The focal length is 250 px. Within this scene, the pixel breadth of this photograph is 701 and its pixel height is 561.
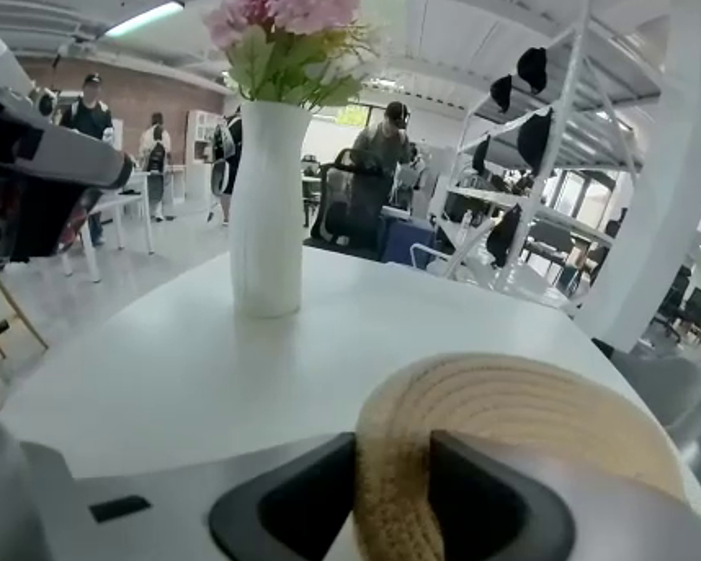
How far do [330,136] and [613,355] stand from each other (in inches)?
179.26

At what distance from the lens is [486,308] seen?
16.89 inches

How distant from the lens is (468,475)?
0.195ft

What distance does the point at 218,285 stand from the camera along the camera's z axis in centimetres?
36.6

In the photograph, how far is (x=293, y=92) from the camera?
21.7cm

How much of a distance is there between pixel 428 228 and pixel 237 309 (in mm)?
1676

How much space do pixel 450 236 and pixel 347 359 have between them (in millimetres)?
1960

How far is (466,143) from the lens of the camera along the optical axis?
2.16 metres

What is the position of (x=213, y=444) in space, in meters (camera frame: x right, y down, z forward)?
(-0.109, 0.118, 0.154)

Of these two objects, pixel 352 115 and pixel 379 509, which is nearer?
pixel 379 509

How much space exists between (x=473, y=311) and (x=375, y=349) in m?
0.23

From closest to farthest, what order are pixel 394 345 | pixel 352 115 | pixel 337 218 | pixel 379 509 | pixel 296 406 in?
pixel 379 509 → pixel 296 406 → pixel 394 345 → pixel 337 218 → pixel 352 115

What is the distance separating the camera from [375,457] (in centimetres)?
8.7

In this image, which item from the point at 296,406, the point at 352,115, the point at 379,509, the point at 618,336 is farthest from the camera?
the point at 352,115

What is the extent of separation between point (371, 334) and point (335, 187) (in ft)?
5.38

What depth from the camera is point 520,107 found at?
1.16 meters

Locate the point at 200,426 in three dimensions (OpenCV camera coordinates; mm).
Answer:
(-124, 110, 166)

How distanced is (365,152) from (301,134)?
1597 mm

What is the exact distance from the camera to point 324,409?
0.20m

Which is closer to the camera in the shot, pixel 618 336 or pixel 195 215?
pixel 618 336

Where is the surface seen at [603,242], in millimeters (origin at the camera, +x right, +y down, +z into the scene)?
(1178, -226, 806)

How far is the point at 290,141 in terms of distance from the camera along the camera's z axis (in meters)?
0.24

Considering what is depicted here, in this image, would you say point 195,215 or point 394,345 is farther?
point 195,215
